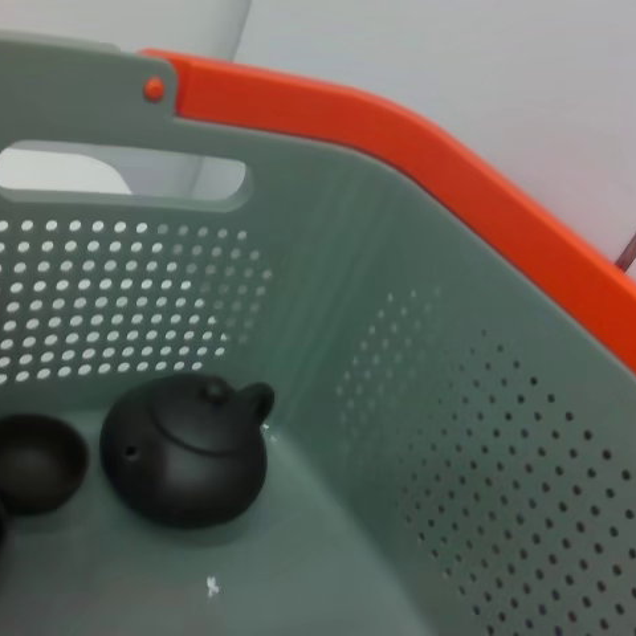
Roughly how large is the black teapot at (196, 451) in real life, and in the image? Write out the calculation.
True span ≈ 7.8 cm
Edges: (99, 441), (265, 459)
Span in the image = √((265 − 99)² + (459 − 441)²) = 167 px
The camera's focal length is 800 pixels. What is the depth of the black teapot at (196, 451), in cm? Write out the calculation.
Distance from the camera = focal length × true span ÷ span in the image = 800 × 7.8 ÷ 167 = 37.4 cm
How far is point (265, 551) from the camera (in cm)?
38.1
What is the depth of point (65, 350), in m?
0.368
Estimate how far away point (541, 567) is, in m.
0.324
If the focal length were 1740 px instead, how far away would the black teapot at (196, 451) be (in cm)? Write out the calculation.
Distance from the camera = focal length × true span ÷ span in the image = 1740 × 7.8 ÷ 167 = 81.3 cm
